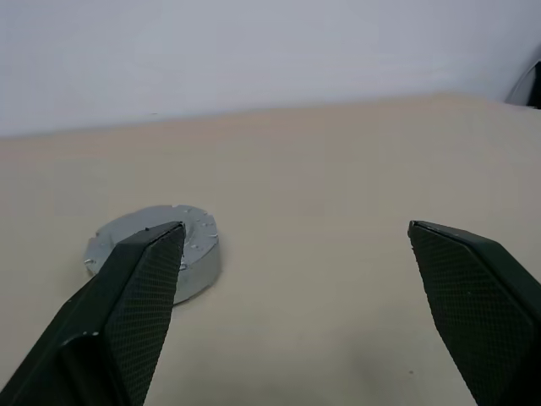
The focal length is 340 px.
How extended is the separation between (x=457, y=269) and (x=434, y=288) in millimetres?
13

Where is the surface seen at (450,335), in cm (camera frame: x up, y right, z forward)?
(-3.2, 4.4, 8.1)

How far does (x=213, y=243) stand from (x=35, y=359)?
156 millimetres

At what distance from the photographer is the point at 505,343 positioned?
6.3cm

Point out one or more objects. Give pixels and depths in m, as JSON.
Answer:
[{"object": "lid", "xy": [199, 246], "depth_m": 0.207}]

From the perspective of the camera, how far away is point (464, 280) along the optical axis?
74mm

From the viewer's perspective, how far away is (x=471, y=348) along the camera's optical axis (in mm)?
73

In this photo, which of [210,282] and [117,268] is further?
[210,282]

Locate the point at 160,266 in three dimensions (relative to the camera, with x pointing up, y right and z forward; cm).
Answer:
(-1.5, -2.7, 8.1)

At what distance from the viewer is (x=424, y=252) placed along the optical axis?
9.4cm

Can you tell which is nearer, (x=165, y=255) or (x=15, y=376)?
(x=15, y=376)

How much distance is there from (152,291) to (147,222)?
0.157 m

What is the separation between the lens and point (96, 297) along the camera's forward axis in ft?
0.200

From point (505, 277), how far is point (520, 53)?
1077 mm

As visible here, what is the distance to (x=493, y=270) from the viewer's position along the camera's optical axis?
67mm

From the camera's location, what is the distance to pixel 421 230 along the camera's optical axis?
0.314 feet

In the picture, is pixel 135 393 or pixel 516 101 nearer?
pixel 135 393

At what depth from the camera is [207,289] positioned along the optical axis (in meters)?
0.220
